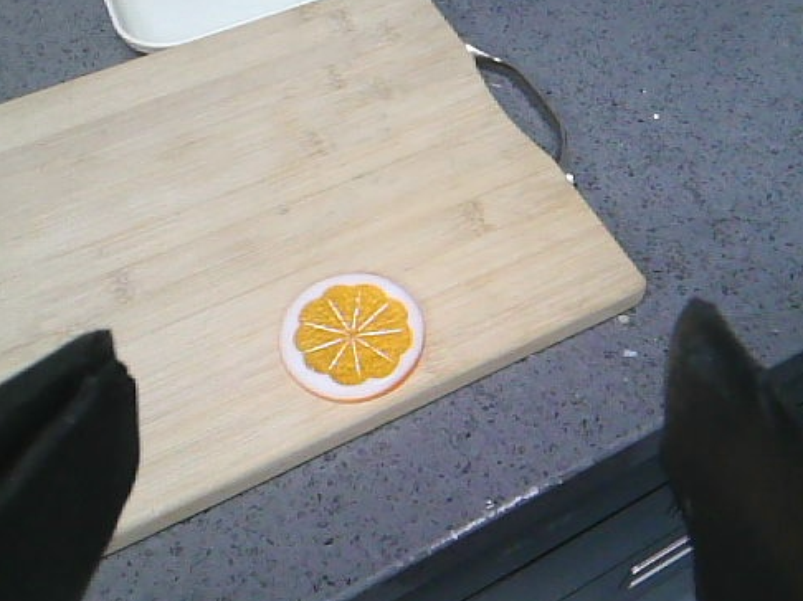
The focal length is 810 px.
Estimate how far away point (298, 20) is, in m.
0.447
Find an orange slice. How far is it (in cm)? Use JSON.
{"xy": [354, 329], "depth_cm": 32.8}
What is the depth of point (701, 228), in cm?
36.8
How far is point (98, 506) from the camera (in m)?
0.093
